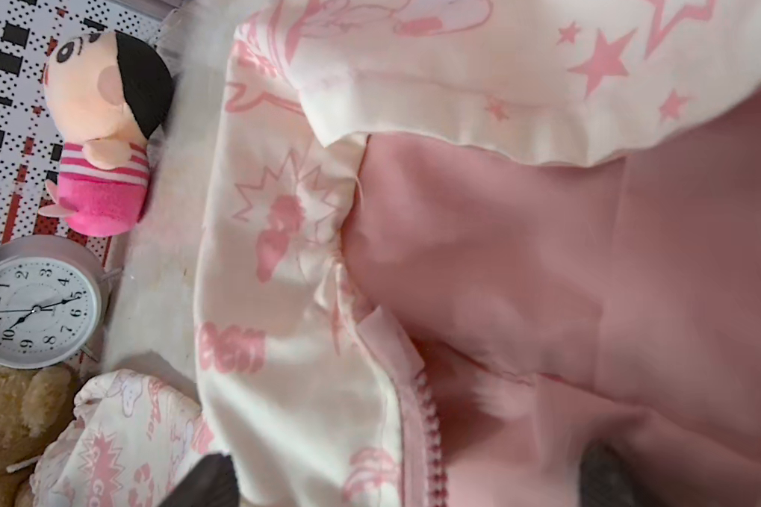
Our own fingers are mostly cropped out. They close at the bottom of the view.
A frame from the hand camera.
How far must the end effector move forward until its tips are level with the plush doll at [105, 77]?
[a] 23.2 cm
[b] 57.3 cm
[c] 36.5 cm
[c] 36.5 cm
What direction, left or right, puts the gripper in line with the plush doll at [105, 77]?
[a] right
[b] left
[b] left
